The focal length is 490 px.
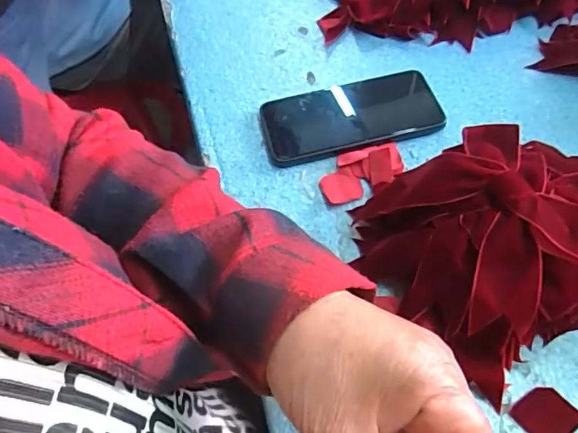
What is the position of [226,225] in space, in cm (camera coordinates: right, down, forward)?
(-3.0, 0.4, 23.7)

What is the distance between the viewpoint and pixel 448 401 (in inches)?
7.35

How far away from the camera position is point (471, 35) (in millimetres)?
512

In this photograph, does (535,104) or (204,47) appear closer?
(535,104)

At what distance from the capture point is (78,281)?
16.9cm

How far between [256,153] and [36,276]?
12.21 inches

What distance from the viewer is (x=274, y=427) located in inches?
12.77

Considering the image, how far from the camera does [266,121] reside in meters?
0.465

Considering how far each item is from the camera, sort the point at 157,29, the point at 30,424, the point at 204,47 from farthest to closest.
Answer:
the point at 157,29 > the point at 204,47 > the point at 30,424

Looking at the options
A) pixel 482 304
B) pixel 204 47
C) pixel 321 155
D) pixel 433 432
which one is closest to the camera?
pixel 433 432

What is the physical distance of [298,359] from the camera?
0.201m

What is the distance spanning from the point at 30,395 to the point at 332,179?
30.5 centimetres

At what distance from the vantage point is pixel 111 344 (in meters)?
0.180

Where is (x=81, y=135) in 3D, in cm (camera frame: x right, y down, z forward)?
(-11.7, -4.6, 28.4)

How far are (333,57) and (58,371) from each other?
427 mm

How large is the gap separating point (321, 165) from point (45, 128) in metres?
0.232

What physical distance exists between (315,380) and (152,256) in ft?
0.305

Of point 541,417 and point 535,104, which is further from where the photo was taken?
point 535,104

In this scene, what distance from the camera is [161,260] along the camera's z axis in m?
0.229

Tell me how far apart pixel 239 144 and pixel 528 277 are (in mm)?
277

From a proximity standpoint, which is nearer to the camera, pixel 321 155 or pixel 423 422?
pixel 423 422

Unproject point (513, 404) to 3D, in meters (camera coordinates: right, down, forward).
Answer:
(0.150, 0.125, 0.318)

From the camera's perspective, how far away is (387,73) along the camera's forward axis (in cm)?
48.4
